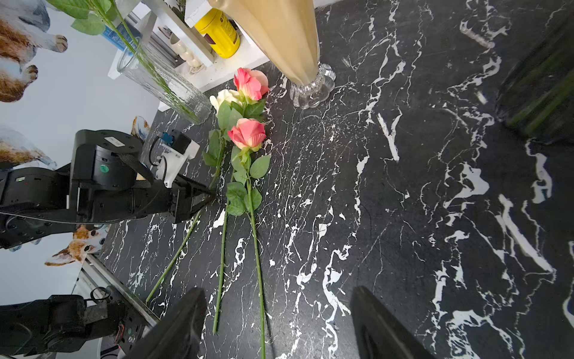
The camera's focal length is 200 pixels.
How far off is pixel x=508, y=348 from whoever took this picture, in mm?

189 mm

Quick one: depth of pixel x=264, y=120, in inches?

17.6 in

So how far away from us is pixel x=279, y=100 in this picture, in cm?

44.2 cm

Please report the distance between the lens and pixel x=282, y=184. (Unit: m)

0.370 m

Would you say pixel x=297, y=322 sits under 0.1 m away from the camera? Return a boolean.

false

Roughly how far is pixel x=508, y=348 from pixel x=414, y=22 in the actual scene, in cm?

41.8 cm

